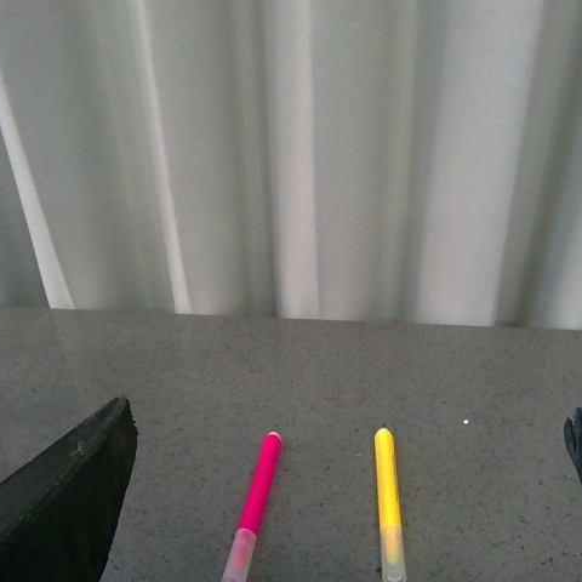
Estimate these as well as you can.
Input: What's the fingertip-to-target distance if the target is the pink pen? (in millimetres) Answer in JSON.
Output: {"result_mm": 313}
